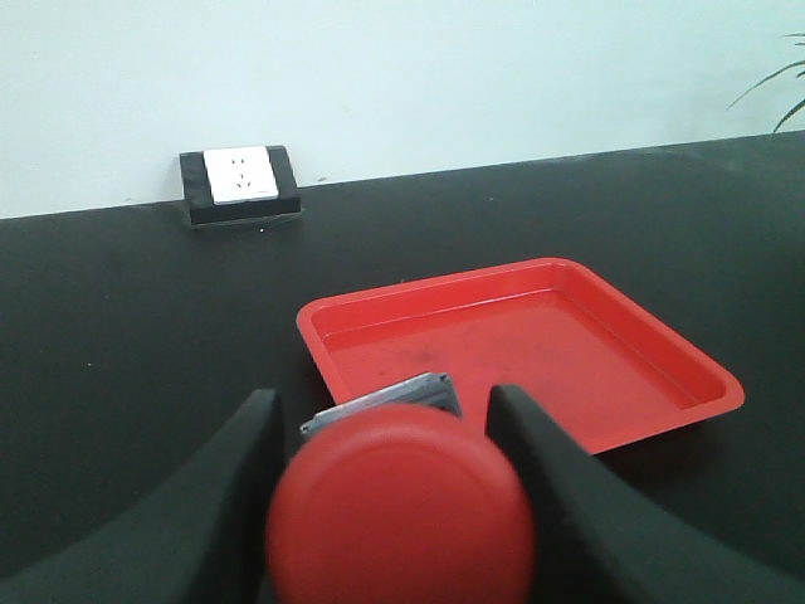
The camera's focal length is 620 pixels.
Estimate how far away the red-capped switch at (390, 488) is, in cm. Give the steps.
Real size ~ 3.4 cm
Edge pixels: (277, 488), (522, 488)
Size in pixels = 522 - 277 = 245 px
Distance from the camera = focal length * real size / size in pixels = 620 * 3.4 / 245 = 8.6 cm
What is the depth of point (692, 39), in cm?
109.7
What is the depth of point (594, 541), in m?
0.072
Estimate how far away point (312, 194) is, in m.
0.924
